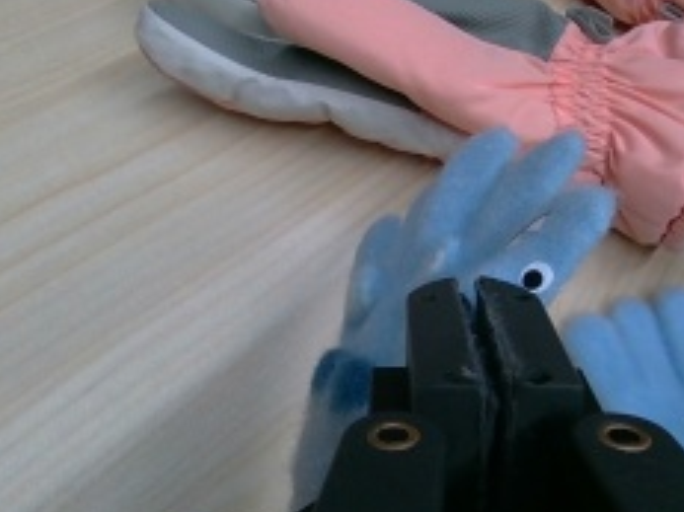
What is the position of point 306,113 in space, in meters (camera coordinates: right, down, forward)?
(-0.011, -0.047, 0.219)

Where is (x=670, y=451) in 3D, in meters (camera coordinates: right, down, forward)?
(0.036, 0.022, 0.066)

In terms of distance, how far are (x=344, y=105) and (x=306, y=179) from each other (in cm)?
3.0

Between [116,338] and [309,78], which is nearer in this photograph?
[116,338]

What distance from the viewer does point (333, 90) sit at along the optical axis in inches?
8.41

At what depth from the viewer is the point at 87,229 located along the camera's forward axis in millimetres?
206

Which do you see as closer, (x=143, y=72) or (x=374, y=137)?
(x=374, y=137)

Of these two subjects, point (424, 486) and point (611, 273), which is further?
point (611, 273)

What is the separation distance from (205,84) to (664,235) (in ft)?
0.53

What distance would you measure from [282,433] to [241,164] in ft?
0.31

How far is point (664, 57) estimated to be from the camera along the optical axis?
22.3cm

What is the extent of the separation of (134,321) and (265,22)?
0.347 feet

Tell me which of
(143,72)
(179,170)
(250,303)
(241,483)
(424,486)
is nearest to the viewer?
(424,486)

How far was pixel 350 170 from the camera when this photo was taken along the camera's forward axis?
23.3 cm

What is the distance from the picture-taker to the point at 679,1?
0.893 ft

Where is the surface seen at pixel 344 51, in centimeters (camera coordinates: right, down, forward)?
(0.1, -6.3, 20.4)

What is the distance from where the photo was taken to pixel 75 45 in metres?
0.24

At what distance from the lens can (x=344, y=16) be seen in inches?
7.98

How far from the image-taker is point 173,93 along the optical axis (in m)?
0.24

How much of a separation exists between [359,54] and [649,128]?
0.321 ft

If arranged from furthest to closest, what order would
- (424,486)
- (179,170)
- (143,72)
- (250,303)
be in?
(143,72)
(179,170)
(250,303)
(424,486)

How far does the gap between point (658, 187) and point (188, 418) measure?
0.526 ft

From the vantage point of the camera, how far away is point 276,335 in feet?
0.64
